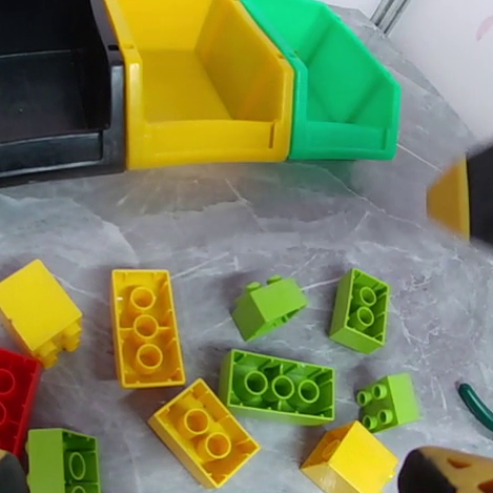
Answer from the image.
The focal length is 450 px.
Measured from the gripper's fingertips, the farther of the yellow brick seen at (351, 466) and the black bin seen at (26, 66) is the black bin.
Of the two objects the yellow bin seen at (210, 84) and the long green brick seen at (260, 386), the closer one to the fingertips is the long green brick.
